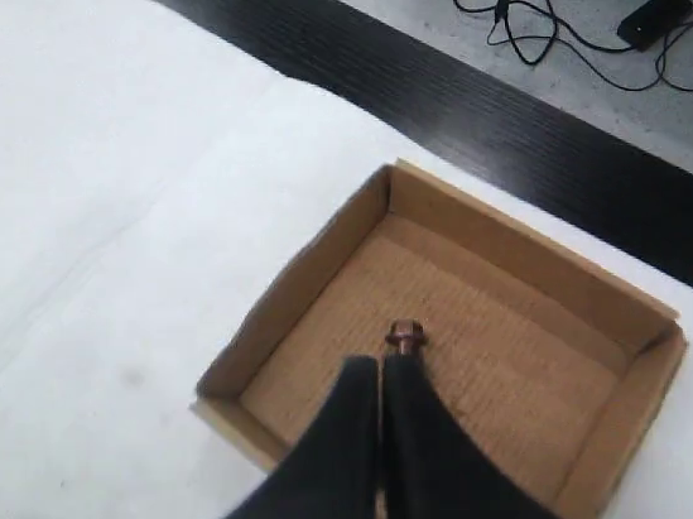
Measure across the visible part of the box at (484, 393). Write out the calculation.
Real size ≈ 16.7 cm
Endpoints: (274, 281), (625, 469)
Apparent size = √((625 - 274)² + (469 - 281)²) = 398 px
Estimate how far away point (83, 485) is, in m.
0.283
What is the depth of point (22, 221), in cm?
34.1
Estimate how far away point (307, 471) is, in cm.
7.7
